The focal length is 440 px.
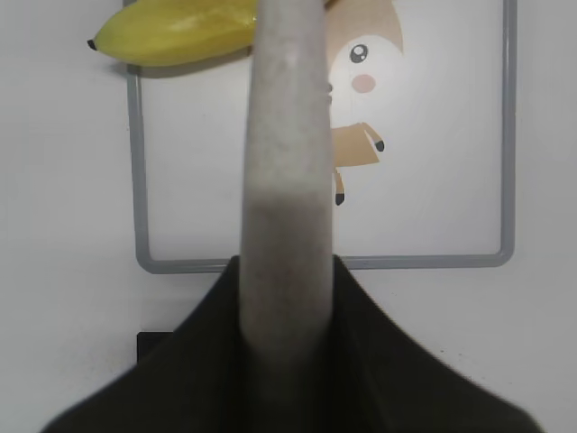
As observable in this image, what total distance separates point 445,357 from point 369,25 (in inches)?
7.84

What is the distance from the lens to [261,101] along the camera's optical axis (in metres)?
0.083

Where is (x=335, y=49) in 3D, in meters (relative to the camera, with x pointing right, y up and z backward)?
(0.025, 0.084, -0.248)

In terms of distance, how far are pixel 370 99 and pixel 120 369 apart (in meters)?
0.220

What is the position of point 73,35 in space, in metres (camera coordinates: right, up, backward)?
(-0.124, 0.094, -0.256)

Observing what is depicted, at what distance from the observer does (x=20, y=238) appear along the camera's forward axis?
26.6 cm

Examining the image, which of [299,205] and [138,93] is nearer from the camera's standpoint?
[299,205]

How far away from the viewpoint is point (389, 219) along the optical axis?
256 millimetres

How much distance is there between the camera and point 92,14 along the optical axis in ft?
0.835

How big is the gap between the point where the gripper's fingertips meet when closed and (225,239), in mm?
143

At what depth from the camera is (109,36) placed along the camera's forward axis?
222 millimetres

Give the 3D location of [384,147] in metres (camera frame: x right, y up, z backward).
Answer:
(0.054, 0.030, -0.252)

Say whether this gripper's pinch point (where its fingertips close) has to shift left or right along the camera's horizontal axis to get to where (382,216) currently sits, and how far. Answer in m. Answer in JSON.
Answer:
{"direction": "right", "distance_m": 0.055}

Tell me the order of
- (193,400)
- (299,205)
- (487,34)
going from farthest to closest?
(487,34) > (299,205) > (193,400)

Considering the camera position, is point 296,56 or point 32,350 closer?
point 296,56

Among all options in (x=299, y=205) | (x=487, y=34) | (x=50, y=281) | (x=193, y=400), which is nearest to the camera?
(x=193, y=400)

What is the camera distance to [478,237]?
10.07 inches

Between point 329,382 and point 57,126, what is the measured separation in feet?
0.779

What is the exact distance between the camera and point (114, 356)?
27.2 centimetres

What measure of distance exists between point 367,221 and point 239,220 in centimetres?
7.4

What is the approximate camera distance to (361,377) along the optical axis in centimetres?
6.7

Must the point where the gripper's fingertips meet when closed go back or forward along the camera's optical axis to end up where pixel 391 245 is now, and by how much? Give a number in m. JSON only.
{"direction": "forward", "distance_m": 0.136}

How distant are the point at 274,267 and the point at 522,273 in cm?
23.0

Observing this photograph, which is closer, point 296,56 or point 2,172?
point 296,56

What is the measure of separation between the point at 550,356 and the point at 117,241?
267 mm

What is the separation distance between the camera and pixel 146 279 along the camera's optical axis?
267 mm

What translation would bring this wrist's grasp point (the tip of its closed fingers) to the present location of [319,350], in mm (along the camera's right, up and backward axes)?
(7, -4, 35)
